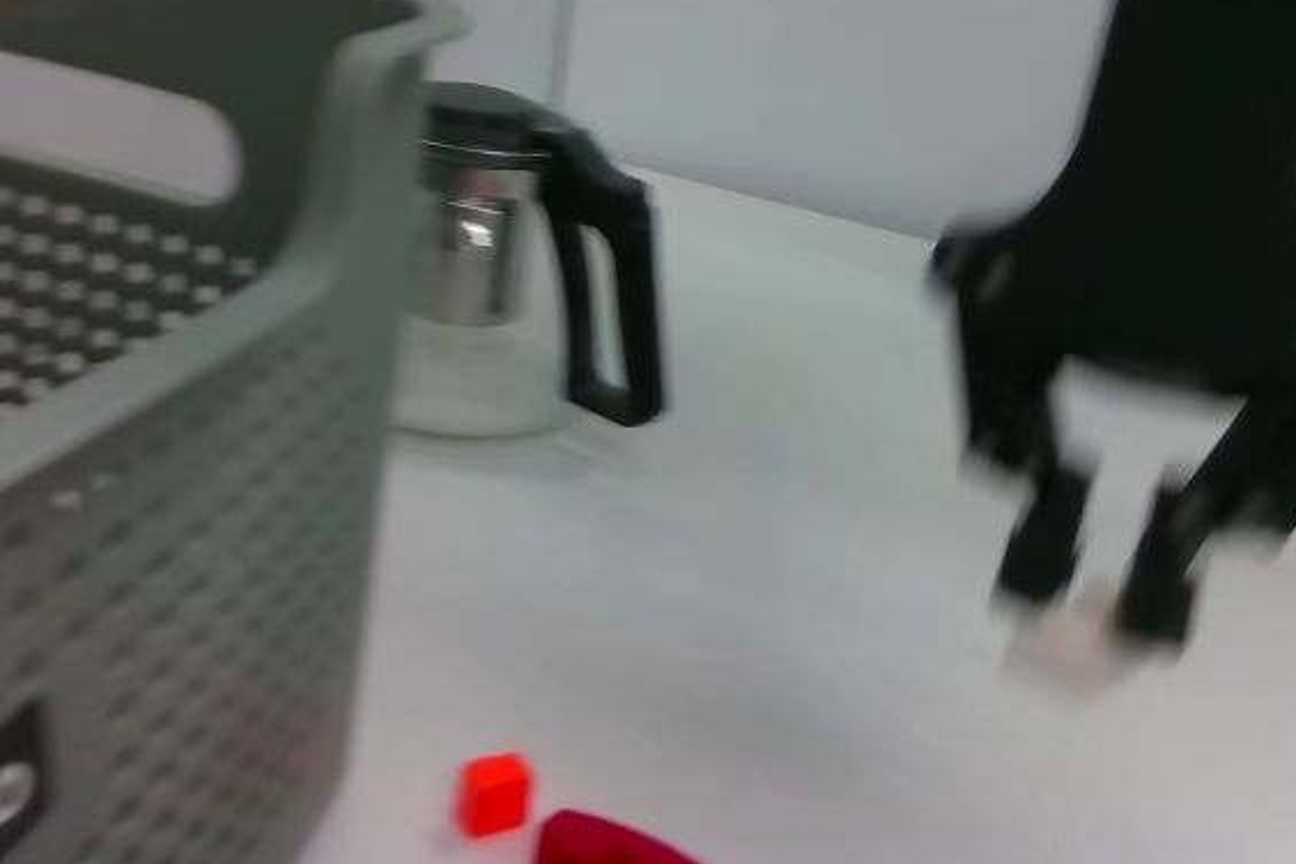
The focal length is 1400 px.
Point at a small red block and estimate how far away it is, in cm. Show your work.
Location: (495, 787)
Opposite edges: (458, 801), (531, 789)
Size in the image = √((531 - 458)² + (801 - 789)²) = 74 px
Physical size ≈ 1.8 cm
Distance = focal length · physical size / size in the image = 1400 · 1.8 / 74 = 34.1 cm
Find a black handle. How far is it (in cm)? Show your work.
Location: (582, 189)
Opposite edges: (586, 135), (624, 427)
Size in the image = √((624 - 586)² + (427 - 135)²) = 294 px
Physical size ≈ 11.0 cm
Distance = focal length · physical size / size in the image = 1400 · 11.0 / 294 = 52.4 cm
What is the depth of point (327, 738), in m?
0.315
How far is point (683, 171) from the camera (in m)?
0.951
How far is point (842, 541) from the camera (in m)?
0.513
